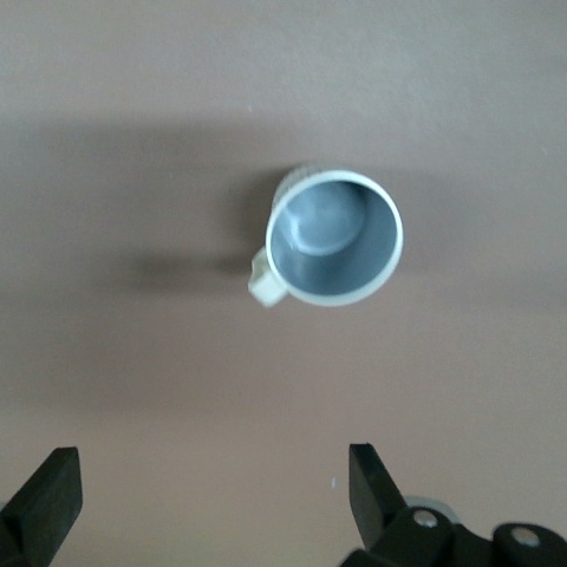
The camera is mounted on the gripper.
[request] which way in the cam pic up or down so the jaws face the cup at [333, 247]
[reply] Up.
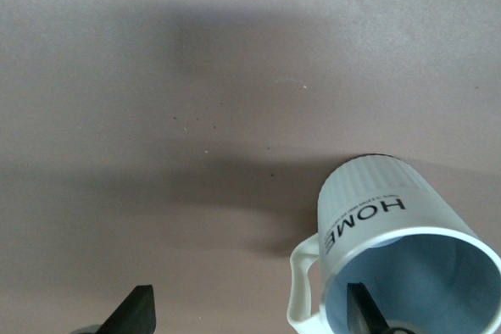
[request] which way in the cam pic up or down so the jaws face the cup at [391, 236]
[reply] Up.
